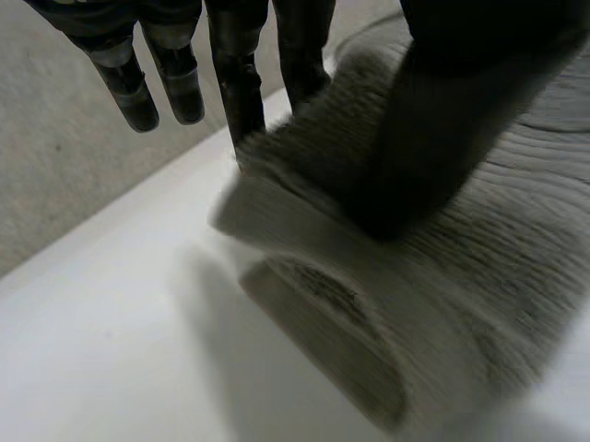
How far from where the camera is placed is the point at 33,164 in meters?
0.481

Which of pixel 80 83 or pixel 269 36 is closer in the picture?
pixel 80 83

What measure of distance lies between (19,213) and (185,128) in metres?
0.257

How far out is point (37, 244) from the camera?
0.501 meters

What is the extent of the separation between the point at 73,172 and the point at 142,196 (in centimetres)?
12.0

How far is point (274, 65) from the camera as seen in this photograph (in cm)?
62.7

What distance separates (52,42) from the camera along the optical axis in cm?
46.4

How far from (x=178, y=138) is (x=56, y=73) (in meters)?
0.175

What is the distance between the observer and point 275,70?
2.063ft

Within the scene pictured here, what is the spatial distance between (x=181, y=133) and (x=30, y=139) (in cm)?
19.7

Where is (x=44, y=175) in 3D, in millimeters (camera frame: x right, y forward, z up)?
(-343, 489, 67)

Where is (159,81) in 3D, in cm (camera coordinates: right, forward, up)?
(-20.3, 53.3, 21.2)

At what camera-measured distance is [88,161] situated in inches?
20.17

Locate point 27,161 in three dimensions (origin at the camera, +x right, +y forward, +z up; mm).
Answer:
(-357, 477, 83)

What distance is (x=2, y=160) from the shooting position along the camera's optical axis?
0.464 m

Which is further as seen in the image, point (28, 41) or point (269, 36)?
point (269, 36)

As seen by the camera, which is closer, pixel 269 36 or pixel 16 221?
pixel 16 221

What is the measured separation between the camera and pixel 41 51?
0.460 meters

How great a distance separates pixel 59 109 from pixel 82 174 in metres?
0.090

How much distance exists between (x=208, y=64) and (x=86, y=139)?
0.215 m

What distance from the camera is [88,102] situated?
49.8 centimetres
